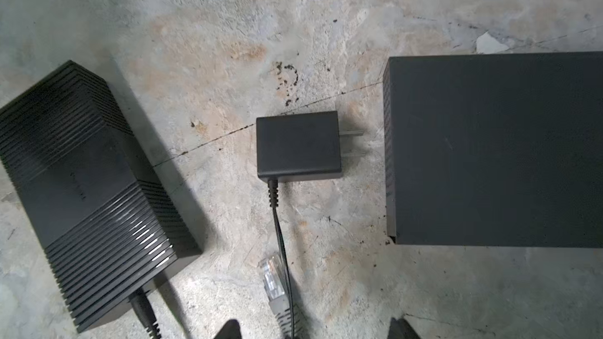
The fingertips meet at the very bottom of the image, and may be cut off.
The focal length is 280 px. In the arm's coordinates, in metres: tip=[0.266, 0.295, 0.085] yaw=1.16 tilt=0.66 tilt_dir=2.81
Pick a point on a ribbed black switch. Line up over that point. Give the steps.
Ribbed black switch: at (88, 196)
Where the gripper would land: (319, 287)
Gap right in the image ≈ -0.134 m
Gap up in the image ≈ 0.052 m
Image right, in the arm's axes = (cos(yaw), sin(yaw)) = (cos(1.16), sin(1.16)) = (0.399, 0.917)
Image up, in the arm's axes = (-sin(yaw), cos(yaw)) = (-0.917, 0.399)
Move = gap right × image right + gap up × image up = -0.134 × (0.399, 0.917) + 0.052 × (-0.917, 0.399) = (-0.101, -0.102) m
Target = tip + move = (0.266, 0.295) + (-0.101, -0.102) = (0.165, 0.193) m
Distance to move = √((-0.101)² + (-0.102)²) = 0.144 m
Lined up already (within 0.02 m)? 0.144 ≥ 0.02, so no
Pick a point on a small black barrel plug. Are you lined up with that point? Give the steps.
Small black barrel plug: at (143, 310)
Where the gripper would land: (319, 287)
Gap right in the image ≈ -0.101 m
Gap up in the image ≈ -0.009 m
Image right, in the arm's axes = (cos(yaw), sin(yaw)) = (cos(1.16), sin(1.16)) = (0.399, 0.917)
Image up, in the arm's axes = (-sin(yaw), cos(yaw)) = (-0.917, 0.399)
Move = gap right × image right + gap up × image up = -0.101 × (0.399, 0.917) + (-0.009) × (-0.917, 0.399) = (-0.032, -0.096) m
Target = tip + move = (0.266, 0.295) + (-0.032, -0.096) = (0.234, 0.199) m
Distance to move = √((-0.032)² + (-0.096)²) = 0.101 m
Lined up (within 0.02 m)? 0.101 ≥ 0.02, so no
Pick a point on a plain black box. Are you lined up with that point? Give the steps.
Plain black box: at (539, 149)
Where the gripper would land: (319, 287)
Gap right in the image ≈ 0.121 m
Gap up in the image ≈ 0.071 m
Image right, in the arm's axes = (cos(yaw), sin(yaw)) = (cos(1.16), sin(1.16)) = (0.399, 0.917)
Image up, in the arm's axes = (-sin(yaw), cos(yaw)) = (-0.917, 0.399)
Move = gap right × image right + gap up × image up = 0.121 × (0.399, 0.917) + 0.071 × (-0.917, 0.399) = (-0.017, 0.139) m
Target = tip + move = (0.266, 0.295) + (-0.017, 0.139) = (0.249, 0.434) m
Distance to move = √((-0.017)² + 0.139²) = 0.140 m
Lined up (within 0.02 m)? 0.140 ≥ 0.02, so no
